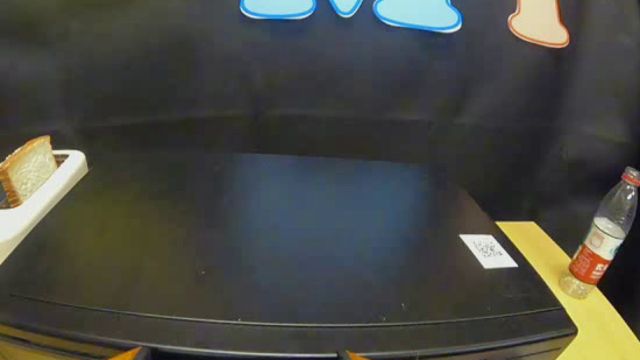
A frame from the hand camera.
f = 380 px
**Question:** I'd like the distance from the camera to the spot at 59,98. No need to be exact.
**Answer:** 46 centimetres.

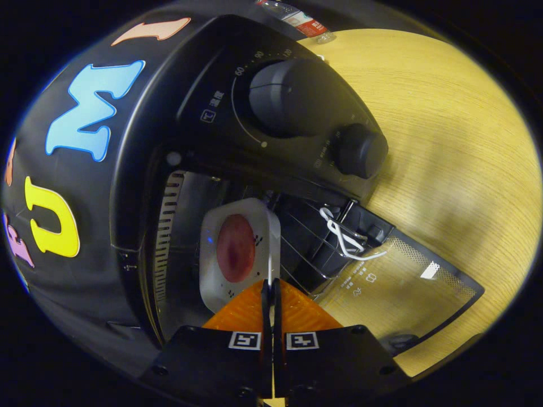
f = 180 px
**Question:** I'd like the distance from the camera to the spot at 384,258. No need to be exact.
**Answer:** 14 centimetres.

